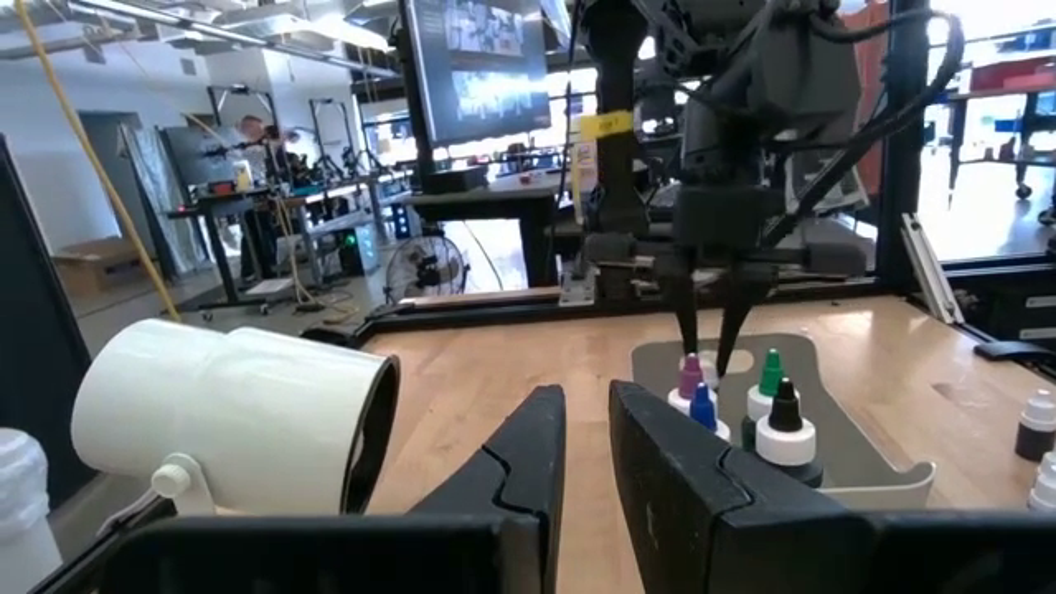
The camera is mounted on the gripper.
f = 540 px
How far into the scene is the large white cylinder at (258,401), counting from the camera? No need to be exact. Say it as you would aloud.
twenty-eight centimetres
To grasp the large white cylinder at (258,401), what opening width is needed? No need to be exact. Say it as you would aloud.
nine centimetres
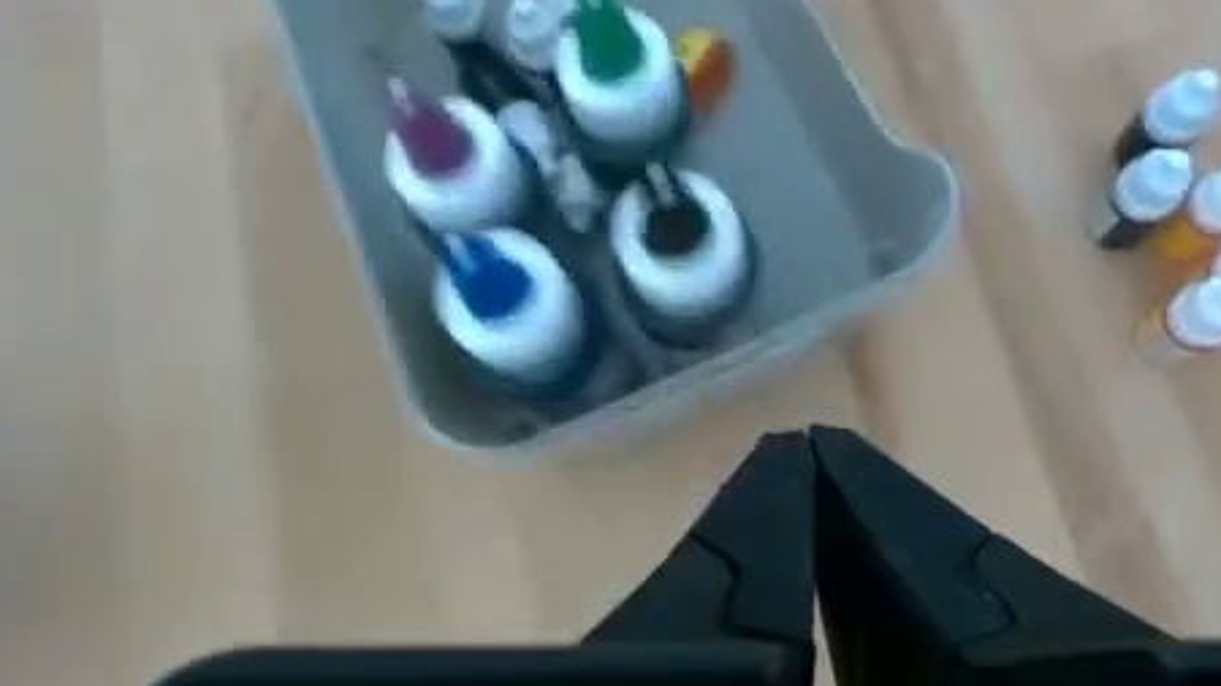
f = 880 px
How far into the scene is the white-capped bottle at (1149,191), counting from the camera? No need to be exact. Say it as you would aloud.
twenty-five centimetres
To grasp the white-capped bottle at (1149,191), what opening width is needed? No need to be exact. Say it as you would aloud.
two centimetres
